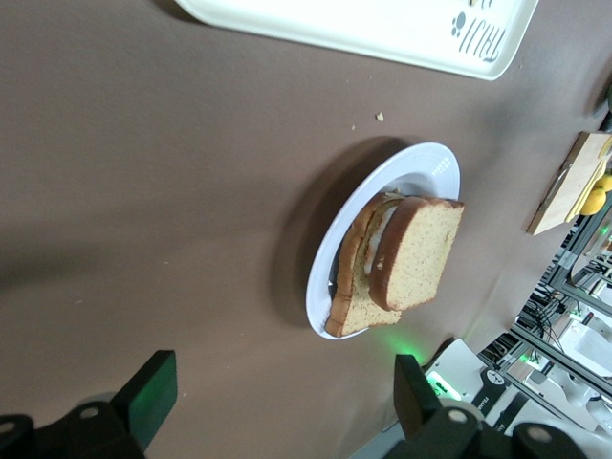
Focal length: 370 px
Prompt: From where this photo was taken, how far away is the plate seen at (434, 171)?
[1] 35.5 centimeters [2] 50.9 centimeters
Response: [1] 35.5 centimeters

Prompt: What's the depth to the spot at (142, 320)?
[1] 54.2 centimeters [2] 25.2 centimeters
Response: [2] 25.2 centimeters

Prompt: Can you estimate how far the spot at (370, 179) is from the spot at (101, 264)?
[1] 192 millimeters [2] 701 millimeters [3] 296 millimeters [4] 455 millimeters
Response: [1] 192 millimeters

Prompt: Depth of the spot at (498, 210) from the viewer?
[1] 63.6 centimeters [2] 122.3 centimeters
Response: [1] 63.6 centimeters

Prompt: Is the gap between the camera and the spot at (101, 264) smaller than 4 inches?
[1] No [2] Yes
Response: [1] No

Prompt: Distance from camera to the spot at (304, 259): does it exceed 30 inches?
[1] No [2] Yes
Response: [1] No

